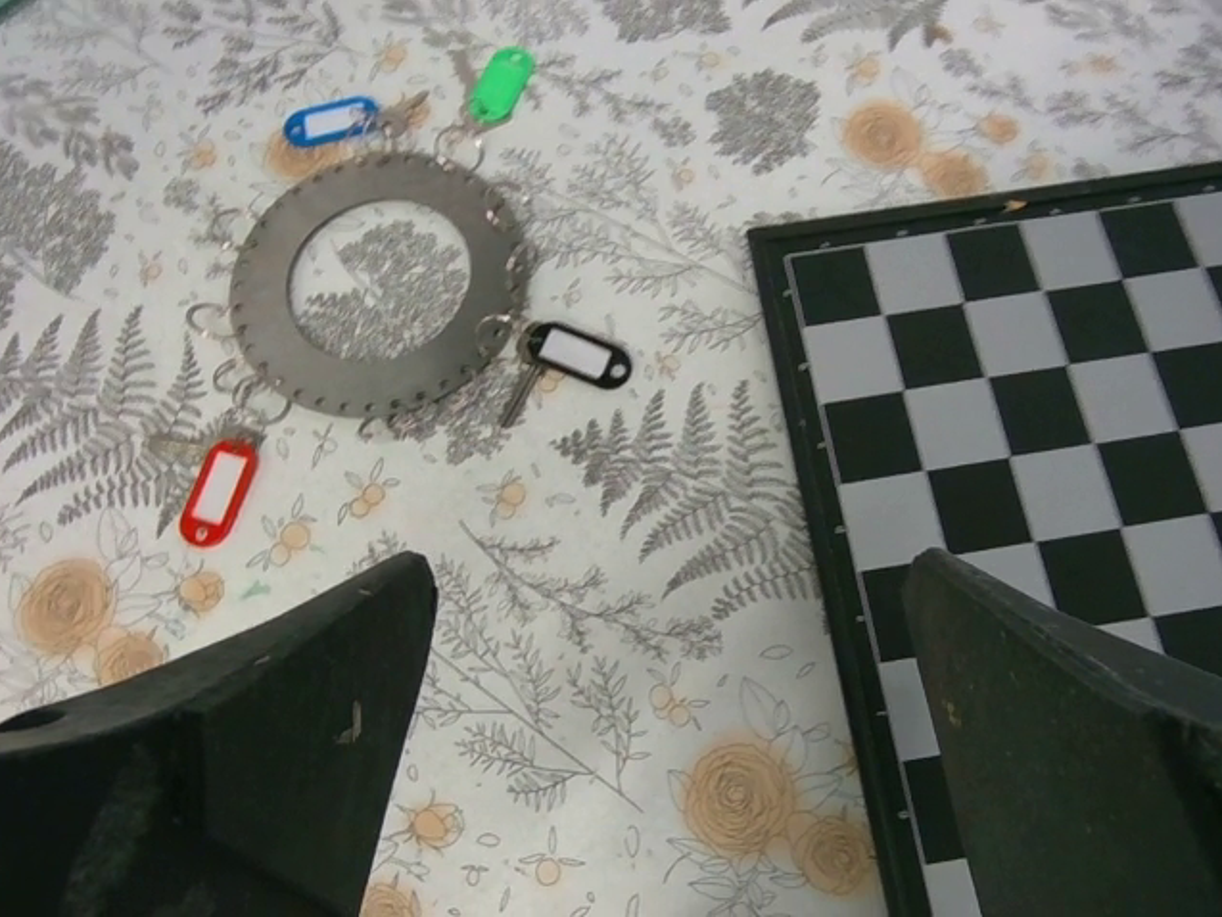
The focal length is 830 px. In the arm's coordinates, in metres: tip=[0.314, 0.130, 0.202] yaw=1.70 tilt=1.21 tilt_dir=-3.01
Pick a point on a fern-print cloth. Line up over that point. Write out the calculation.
Fern-print cloth: pixel (628, 781)
Spot straight below the gripper: (685, 669)
Error right in the image ≈ -0.023 m
Error up in the image ≈ -0.042 m
Image right, in the arm's axes = (cos(yaw), sin(yaw)) = (cos(1.70), sin(1.70)) = (-0.129, 0.992)
Image up, in the arm's axes = (-sin(yaw), cos(yaw)) = (-0.992, -0.129)
Move = error right * image right + error up * image up = -0.023 * (-0.129, 0.992) + (-0.042) * (-0.992, -0.129) = (0.045, -0.017) m
Target = tip + move = (0.314, 0.130) + (0.045, -0.017) = (0.359, 0.113) m
Length of the move = sqrt(0.045^2 + (-0.017)^2) = 0.048 m
Lined up already (within 0.02 m)? 0.048 >= 0.02, so no
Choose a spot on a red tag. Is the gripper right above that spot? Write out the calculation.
Red tag: pixel (233, 461)
Spot straight below the gripper: (685, 669)
Error right in the image ≈ -0.197 m
Error up in the image ≈ 0.089 m
Image right, in the arm's axes = (cos(yaw), sin(yaw)) = (cos(1.70), sin(1.70)) = (-0.129, 0.992)
Image up, in the arm's axes = (-sin(yaw), cos(yaw)) = (-0.992, -0.129)
Move = error right * image right + error up * image up = -0.197 * (-0.129, 0.992) + 0.089 * (-0.992, -0.129) = (-0.063, -0.207) m
Target = tip + move = (0.314, 0.130) + (-0.063, -0.207) = (0.251, -0.077) m
Length of the move = sqrt((-0.063)^2 + (-0.207)^2) = 0.216 m
Lined up (within 0.02 m)? 0.216 >= 0.02, so no
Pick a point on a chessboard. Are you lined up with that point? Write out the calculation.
Chessboard: pixel (1130, 375)
Spot straight below the gripper: (685, 669)
Error right in the image ≈ 0.189 m
Error up in the image ≈ 0.118 m
Image right, in the arm's axes = (cos(yaw), sin(yaw)) = (cos(1.70), sin(1.70)) = (-0.129, 0.992)
Image up, in the arm's axes = (-sin(yaw), cos(yaw)) = (-0.992, -0.129)
Move = error right * image right + error up * image up = 0.189 * (-0.129, 0.992) + 0.118 * (-0.992, -0.129) = (-0.141, 0.172) m
Target = tip + move = (0.314, 0.130) + (-0.141, 0.172) = (0.173, 0.302) m
Length of the move = sqrt((-0.141)^2 + 0.172^2) = 0.222 m
Lined up (within 0.02 m)? 0.222 >= 0.02, so no
